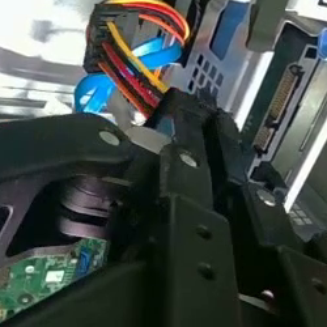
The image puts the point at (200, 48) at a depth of 23.4 centimeters.
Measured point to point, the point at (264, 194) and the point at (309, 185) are 19.1 centimeters apart.
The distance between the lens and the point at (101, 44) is 17.7 centimeters.
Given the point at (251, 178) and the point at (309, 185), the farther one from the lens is the point at (309, 185).
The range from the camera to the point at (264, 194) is 12.9 centimeters.
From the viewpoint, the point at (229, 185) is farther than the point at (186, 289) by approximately 5.2 centimeters.
